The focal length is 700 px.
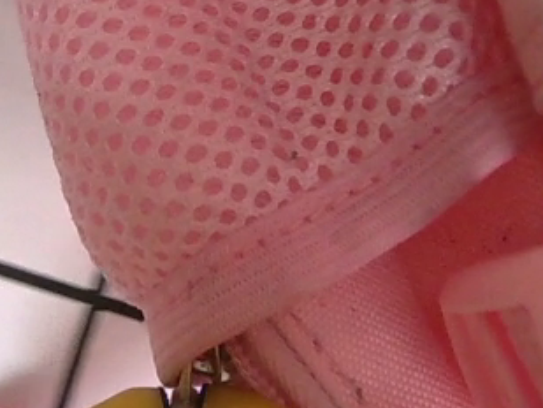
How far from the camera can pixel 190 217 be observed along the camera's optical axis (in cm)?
8.2

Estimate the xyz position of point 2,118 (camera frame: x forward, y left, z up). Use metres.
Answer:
(0.176, 0.071, 0.023)

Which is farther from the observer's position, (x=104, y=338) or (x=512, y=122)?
(x=104, y=338)

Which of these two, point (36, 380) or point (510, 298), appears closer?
point (510, 298)

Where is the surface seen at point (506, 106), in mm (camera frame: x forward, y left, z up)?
(88, -28, 12)

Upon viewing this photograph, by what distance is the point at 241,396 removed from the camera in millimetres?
88

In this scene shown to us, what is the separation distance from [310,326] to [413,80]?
3.2 centimetres

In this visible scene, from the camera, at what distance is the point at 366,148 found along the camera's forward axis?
0.09 m

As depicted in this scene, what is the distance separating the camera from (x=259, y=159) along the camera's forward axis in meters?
0.08

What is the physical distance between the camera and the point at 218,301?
0.08 metres

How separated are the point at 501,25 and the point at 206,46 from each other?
36mm

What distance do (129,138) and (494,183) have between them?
45 mm

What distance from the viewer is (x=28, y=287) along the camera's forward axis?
0.18 m

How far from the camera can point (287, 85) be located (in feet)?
0.29

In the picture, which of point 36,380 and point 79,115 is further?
point 36,380

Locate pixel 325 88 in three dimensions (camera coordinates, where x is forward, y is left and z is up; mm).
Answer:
(87, -6, 14)

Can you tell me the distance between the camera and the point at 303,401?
0.09 metres

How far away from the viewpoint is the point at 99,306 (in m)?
0.18

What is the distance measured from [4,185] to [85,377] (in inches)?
2.16

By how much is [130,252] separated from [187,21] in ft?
0.10

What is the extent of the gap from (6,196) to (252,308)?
0.12m
